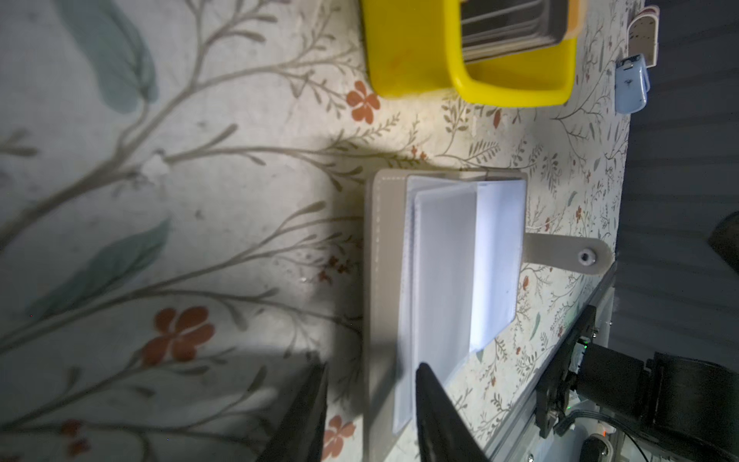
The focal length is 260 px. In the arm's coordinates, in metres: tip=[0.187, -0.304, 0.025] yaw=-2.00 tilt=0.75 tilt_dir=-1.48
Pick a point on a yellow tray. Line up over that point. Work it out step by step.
Yellow tray: at (412, 29)
Going straight down, the gripper lands at: (367, 381)
Error right in the picture ≈ 0.001 m
Error up in the picture ≈ 0.103 m
Picture right, in the arm's axes = (cos(yaw), sin(yaw)) = (cos(-2.00), sin(-2.00)) = (-0.416, -0.909)
Picture up, in the arm's axes = (-sin(yaw), cos(yaw)) = (0.909, -0.416)
Move = error right · picture right + error up · picture up = 0.001 · (-0.416, -0.909) + 0.103 · (0.909, -0.416) = (0.093, -0.044) m
Goal = tip + move = (0.187, -0.304) + (0.093, -0.044) = (0.280, -0.348) m
Distance to move = √(0.093² + (-0.044)²) = 0.103 m
Lined up before moving (within 0.02 m)? 0.103 ≥ 0.02, so no
